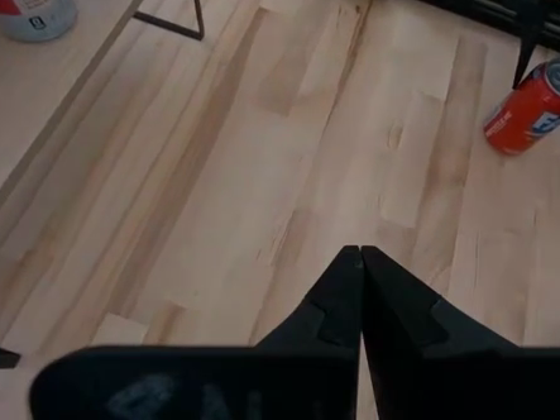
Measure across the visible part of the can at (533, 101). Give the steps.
Real span: about 6.0 cm
Endpoints: (521, 84), (553, 128)
Span in pixels = sqrt((553 - 521)^2 + (128 - 84)^2) = 54 px
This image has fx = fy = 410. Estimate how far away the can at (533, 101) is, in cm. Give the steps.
Distance from the camera = focal length * real span / span in pixels = 410 * 6.0 / 54 = 45.6 cm
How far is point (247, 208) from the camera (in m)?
0.444
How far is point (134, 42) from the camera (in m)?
0.500
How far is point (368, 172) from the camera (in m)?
0.485
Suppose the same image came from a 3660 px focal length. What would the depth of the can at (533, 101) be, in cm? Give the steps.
Distance from the camera = focal length * real span / span in pixels = 3660 * 6.0 / 54 = 406.7 cm
